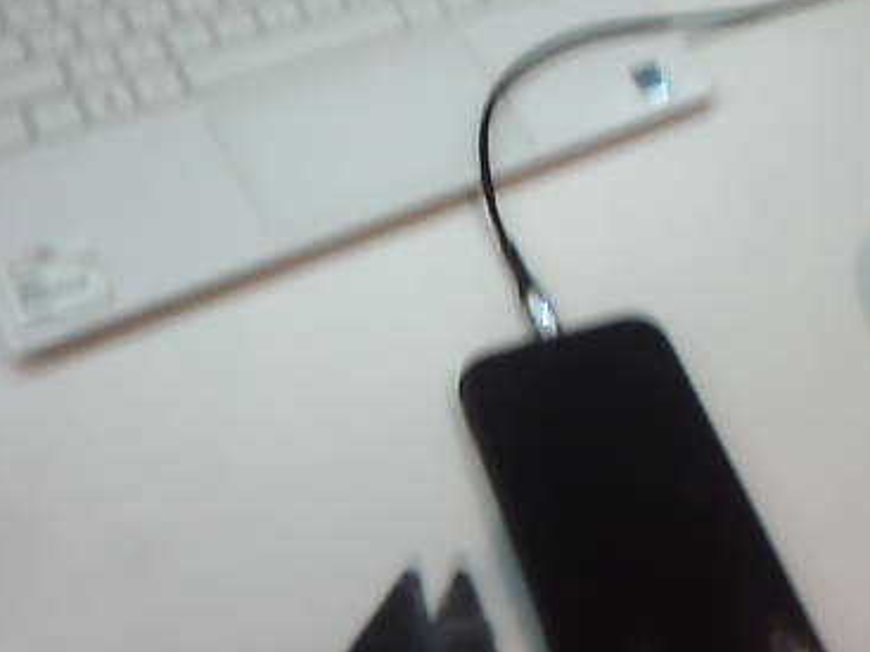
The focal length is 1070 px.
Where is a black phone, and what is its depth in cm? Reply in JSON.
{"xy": [676, 629], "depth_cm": 33.7}
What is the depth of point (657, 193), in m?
0.444
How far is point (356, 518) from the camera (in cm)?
34.8
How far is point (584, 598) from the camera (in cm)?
33.7
